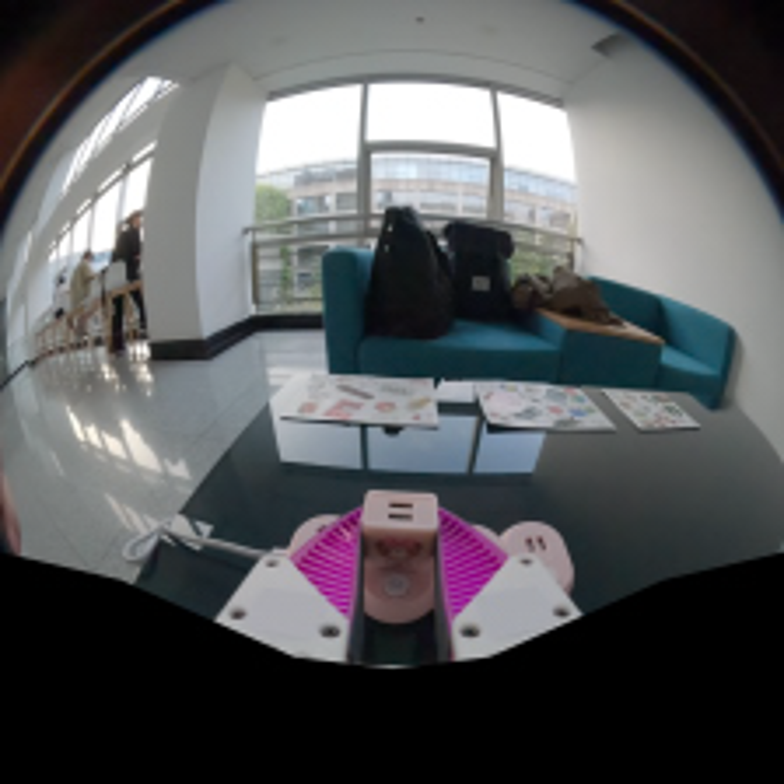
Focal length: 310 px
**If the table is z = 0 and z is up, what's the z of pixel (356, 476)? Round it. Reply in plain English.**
It's 0in up.

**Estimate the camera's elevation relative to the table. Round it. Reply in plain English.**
The camera is at 8in.

